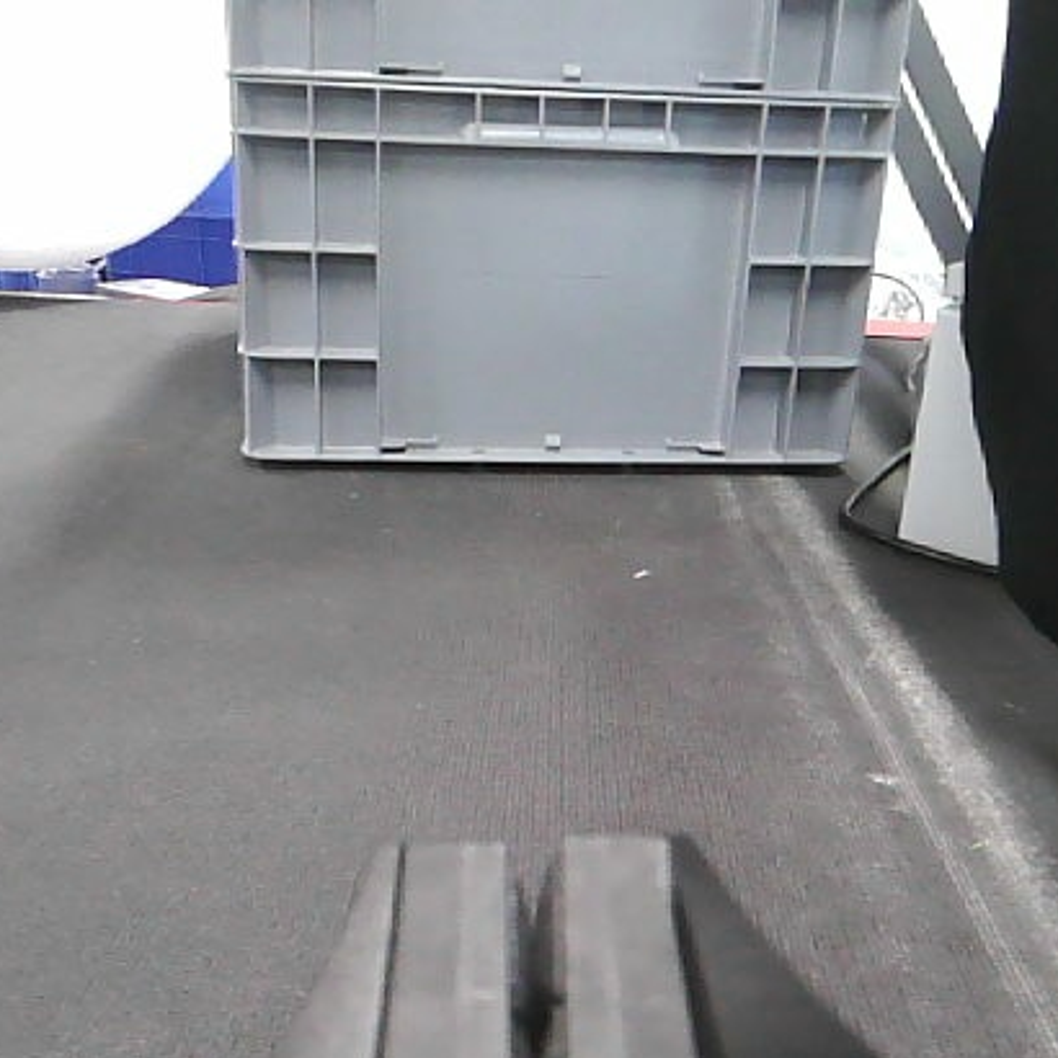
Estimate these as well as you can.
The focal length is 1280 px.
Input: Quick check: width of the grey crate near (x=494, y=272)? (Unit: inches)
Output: 8.7 in
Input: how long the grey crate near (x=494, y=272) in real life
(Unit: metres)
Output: 0.380 m
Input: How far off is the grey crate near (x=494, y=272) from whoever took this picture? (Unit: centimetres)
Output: 79.0 cm
